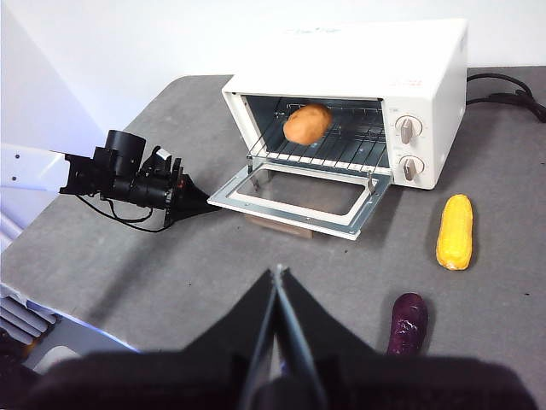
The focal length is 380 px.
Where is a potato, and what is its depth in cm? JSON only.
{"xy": [308, 123], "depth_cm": 64.7}
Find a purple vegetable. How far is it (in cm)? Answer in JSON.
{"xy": [410, 313], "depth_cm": 48.2}
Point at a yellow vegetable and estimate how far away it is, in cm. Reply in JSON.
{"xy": [454, 247], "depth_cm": 52.8}
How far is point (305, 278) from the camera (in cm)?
61.1
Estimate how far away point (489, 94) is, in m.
0.769
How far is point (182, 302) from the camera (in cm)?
64.9
